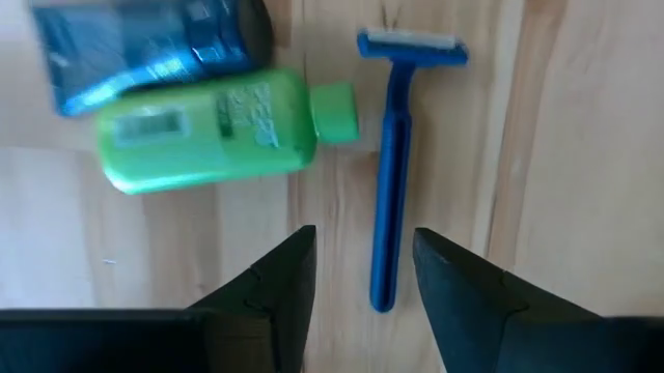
Q: Does nudging the blue razor near [389, 167] on its left side, as the camera sees it, move it closer or farther, relative to the green mini bottle near [223, 128]?
A: farther
Q: Which sits closer to the frame's right border: the blue razor near [389, 167] or the blue tube near [146, 47]?
A: the blue razor
Q: Would cropping away the left half of this picture keep the blue tube near [146, 47] in view?
A: no
